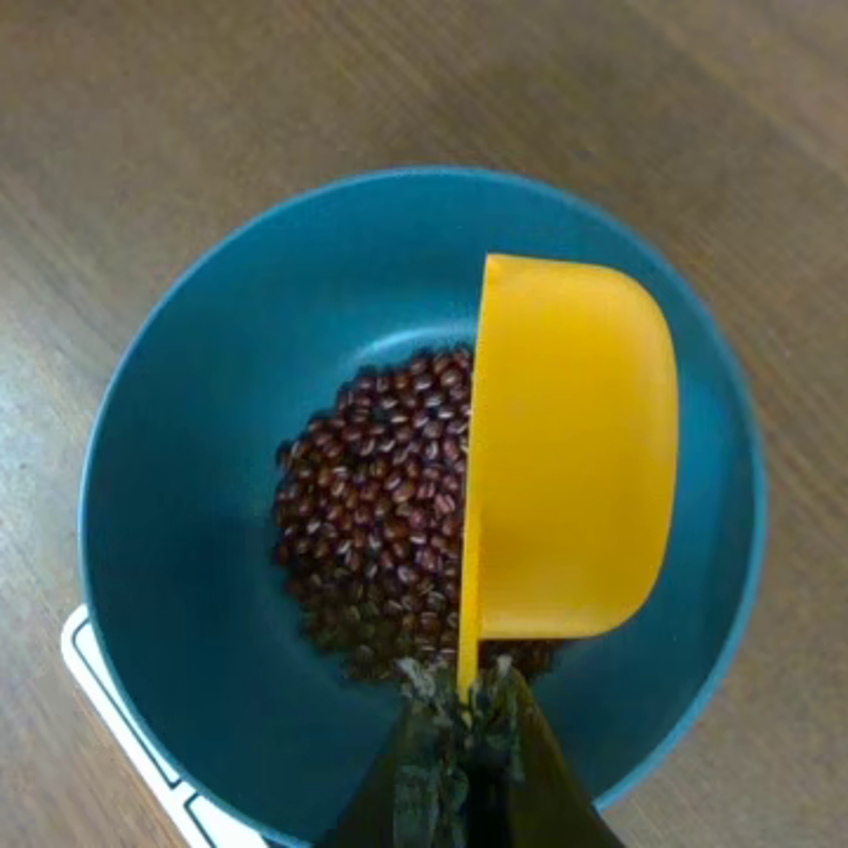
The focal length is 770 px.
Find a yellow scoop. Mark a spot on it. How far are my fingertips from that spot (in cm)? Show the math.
Where the fingertips would meet: pixel (479, 703), depth: about 9.5 cm
Yellow scoop: pixel (573, 378), depth: about 10.6 cm
Forward = object depth - fingertip depth = 10.6 - 9.5 = 1.1 cm
Right of the fingertips: about 1.3 cm
Down from the fingertips: about -4.1 cm
Total distance = sqrt(forward^2 + right^2 + down^2) = sqrt(1.1^2 + 1.3^2 + (-4.1)^2) = 4.4 cm
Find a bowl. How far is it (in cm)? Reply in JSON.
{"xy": [338, 286], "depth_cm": 23.5}
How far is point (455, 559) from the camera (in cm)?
23.6
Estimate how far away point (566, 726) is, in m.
0.206
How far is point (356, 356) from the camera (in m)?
0.257
